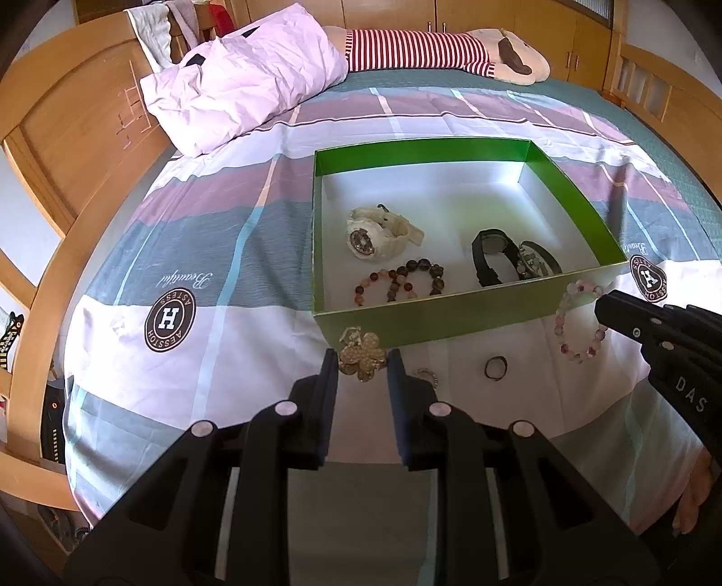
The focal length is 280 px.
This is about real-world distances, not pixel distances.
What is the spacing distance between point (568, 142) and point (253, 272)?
65.3cm

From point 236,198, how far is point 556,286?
40.5 cm

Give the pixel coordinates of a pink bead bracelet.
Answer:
[580,319]

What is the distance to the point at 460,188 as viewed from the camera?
1.074ft

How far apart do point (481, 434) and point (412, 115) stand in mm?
576

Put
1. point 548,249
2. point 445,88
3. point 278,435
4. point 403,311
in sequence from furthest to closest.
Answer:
point 445,88 → point 548,249 → point 403,311 → point 278,435

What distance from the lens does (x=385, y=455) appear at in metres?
0.18

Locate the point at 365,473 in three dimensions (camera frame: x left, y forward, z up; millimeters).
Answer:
(-4, 170, -137)

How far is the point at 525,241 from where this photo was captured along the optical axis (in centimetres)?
25.6

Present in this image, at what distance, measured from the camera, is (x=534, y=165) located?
11.09 inches

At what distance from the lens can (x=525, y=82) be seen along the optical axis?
2.093ft

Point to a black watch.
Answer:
[492,257]

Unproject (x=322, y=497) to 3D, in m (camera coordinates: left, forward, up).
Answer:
(0.028, 0.161, -0.156)

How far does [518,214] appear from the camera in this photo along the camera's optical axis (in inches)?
11.66

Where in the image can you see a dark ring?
(496, 367)

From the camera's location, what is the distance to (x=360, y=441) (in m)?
0.18

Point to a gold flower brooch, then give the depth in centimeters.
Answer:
(362, 354), 13.0 centimeters

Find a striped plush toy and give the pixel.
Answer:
[419,49]

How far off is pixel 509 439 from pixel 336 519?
166 mm

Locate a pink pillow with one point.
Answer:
[244,76]

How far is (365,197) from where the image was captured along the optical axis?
1.083ft

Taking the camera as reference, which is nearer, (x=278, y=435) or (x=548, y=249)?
(x=278, y=435)

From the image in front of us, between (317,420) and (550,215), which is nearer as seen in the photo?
(317,420)
